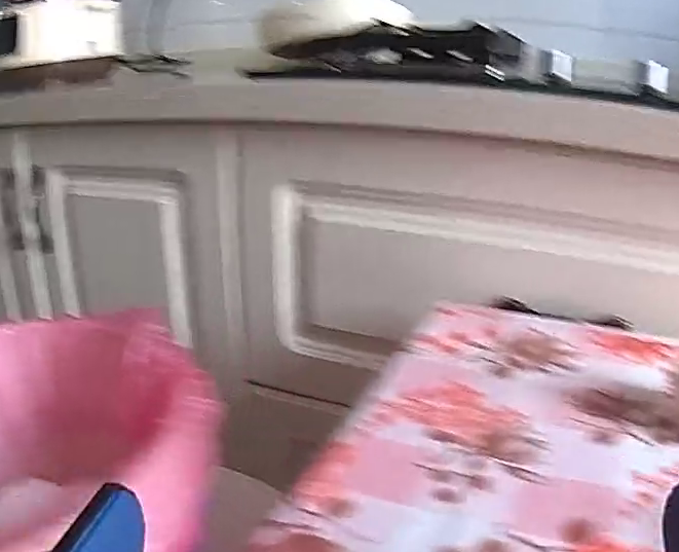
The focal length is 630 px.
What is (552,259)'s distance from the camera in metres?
0.576

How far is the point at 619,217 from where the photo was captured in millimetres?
533

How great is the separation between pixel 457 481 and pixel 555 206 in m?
0.303

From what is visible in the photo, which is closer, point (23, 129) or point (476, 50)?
point (476, 50)

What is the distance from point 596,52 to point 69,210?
2.900 ft

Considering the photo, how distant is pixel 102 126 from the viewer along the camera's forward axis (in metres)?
0.758

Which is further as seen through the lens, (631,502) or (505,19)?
(505,19)

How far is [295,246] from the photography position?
69.6cm

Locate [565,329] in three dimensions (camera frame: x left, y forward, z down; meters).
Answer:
(-0.202, 0.543, 0.047)

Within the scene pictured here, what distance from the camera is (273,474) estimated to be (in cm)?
83.2

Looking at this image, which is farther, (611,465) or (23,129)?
(23,129)

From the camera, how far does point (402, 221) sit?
0.632m

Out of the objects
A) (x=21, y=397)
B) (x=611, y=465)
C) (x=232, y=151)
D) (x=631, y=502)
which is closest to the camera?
(x=631, y=502)

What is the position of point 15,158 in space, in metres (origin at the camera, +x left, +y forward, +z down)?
(0.486, 0.850, -0.178)

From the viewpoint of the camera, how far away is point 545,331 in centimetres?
53.9

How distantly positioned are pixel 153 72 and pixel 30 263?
0.499 m

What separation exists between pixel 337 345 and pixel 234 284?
0.144 metres

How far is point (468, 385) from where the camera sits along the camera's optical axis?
457 millimetres

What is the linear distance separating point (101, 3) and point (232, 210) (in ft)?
2.342

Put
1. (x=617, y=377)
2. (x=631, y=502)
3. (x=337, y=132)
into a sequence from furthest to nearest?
(x=337, y=132) > (x=617, y=377) > (x=631, y=502)

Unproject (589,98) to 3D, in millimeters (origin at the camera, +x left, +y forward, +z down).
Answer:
(-214, 507, -158)

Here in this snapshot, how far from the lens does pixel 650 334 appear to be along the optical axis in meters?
0.554

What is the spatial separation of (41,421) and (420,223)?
1.298ft
